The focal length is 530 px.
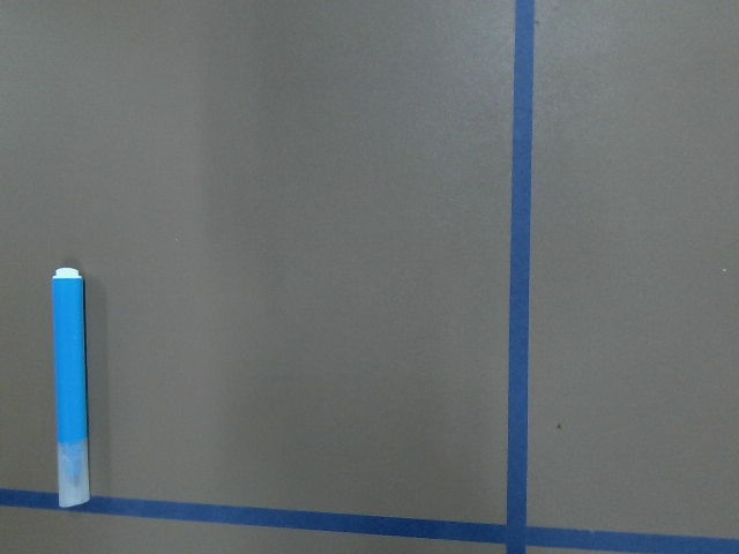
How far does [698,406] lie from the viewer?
26.9cm

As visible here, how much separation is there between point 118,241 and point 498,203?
21.8 centimetres

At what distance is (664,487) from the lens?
0.883 feet

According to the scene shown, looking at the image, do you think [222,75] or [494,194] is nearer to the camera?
[494,194]

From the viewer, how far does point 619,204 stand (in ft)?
0.909

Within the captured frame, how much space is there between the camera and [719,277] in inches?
10.61

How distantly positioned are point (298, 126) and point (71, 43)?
15.2 centimetres

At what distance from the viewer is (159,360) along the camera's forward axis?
305 millimetres

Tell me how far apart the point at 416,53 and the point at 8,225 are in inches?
10.30

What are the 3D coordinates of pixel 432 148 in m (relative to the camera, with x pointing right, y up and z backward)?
(0.034, 0.069, -0.290)

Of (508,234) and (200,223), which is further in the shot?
(200,223)

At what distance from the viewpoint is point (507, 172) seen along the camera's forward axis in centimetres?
28.5

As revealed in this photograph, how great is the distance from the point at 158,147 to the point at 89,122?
0.155 ft

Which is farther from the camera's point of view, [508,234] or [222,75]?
[222,75]

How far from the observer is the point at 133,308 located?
308mm

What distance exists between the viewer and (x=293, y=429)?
0.294m

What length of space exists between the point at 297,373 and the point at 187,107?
16.6cm

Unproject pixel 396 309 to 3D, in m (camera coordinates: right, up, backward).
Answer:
(0.015, -0.019, -0.289)

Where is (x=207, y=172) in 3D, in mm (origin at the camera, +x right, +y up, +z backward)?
(-93, 59, -306)

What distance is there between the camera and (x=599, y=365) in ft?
0.903

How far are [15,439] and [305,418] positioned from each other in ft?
0.578
